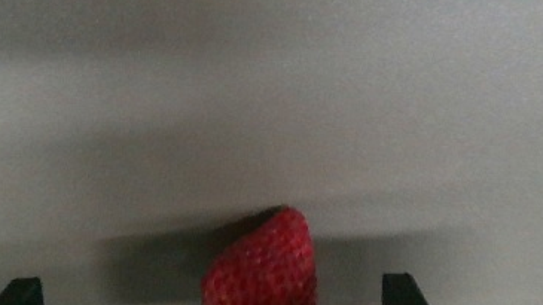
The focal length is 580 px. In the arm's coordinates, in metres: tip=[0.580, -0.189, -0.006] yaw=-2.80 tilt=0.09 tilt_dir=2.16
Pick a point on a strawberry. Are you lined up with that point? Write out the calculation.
Strawberry: pixel (259, 286)
Spot straight below the gripper: (214, 286)
Gap right in the image: about 0.012 m
Gap up in the image: about 0.014 m
Image right, in the arm's axes = (cos(yaw), sin(yaw)) = (cos(-2.80), sin(-2.80)) = (-0.942, -0.335)
Image up, in the arm's axes = (-sin(yaw), cos(yaw)) = (0.335, -0.942)
Move = gap right * image right + gap up * image up = 0.012 * (-0.942, -0.335) + 0.014 * (0.335, -0.942) = (-0.007, -0.017) m
New position = tip + move = (0.580, -0.189) + (-0.007, -0.017) = (0.573, -0.206) m
Distance to move = sqrt((-0.007)^2 + (-0.017)^2) = 0.018 m
Lined up (within 0.02 m)? 0.018 < 0.02, so yes
